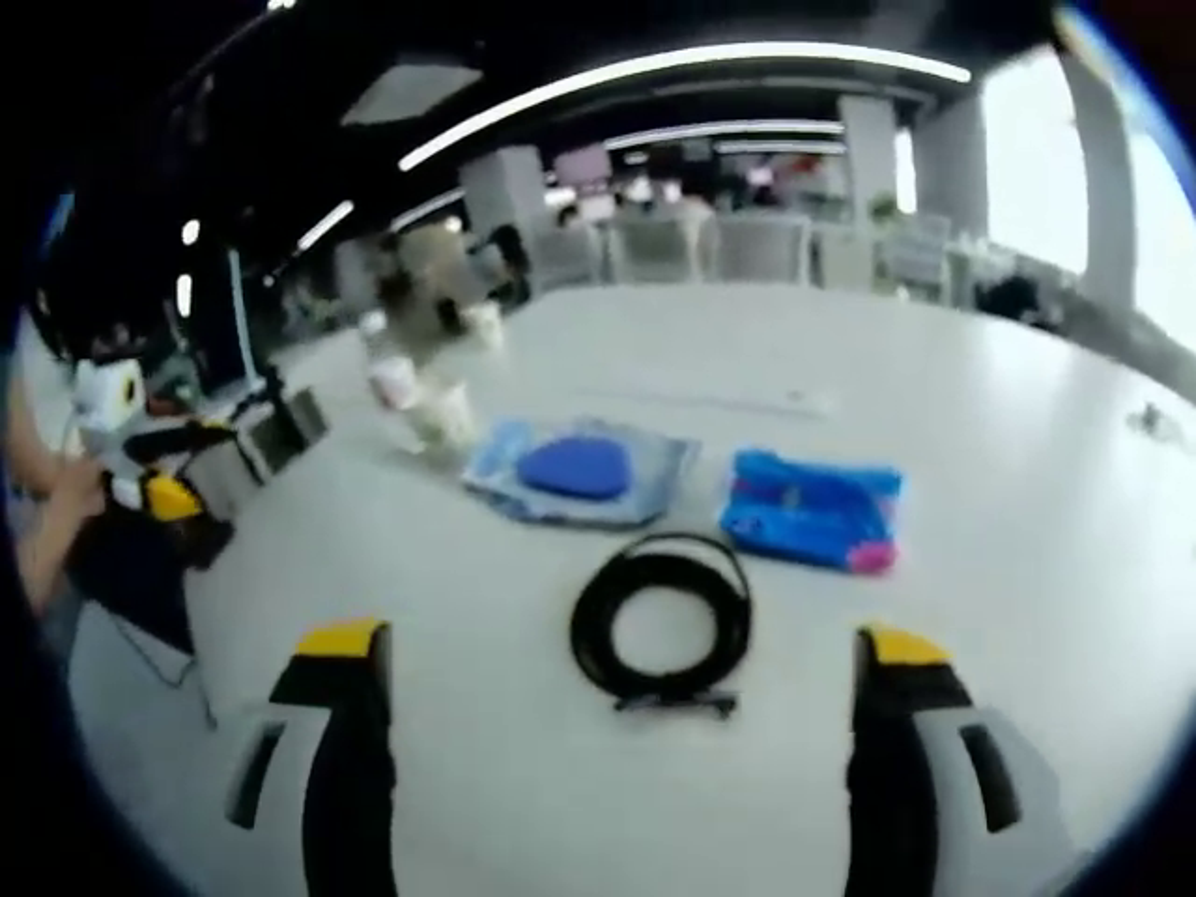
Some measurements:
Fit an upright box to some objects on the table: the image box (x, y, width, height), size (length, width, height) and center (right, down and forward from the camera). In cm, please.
1. blue plastic packet: [719, 450, 184, 124]; [12.6, 6.5, 4.0]; [14.7, 4.4, 23.9] cm

